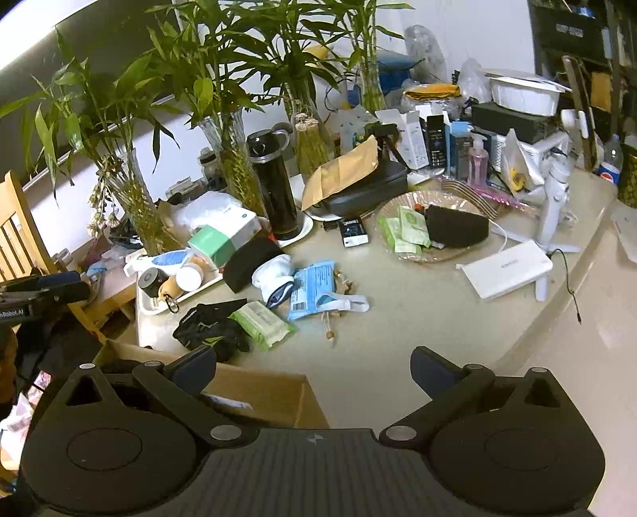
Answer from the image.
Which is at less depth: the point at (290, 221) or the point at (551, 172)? the point at (551, 172)
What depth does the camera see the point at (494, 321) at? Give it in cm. 37.8 centimeters
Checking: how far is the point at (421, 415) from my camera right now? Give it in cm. 6.7 centimeters
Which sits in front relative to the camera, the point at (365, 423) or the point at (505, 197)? the point at (365, 423)
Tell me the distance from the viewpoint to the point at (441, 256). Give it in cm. 48.1 centimeters
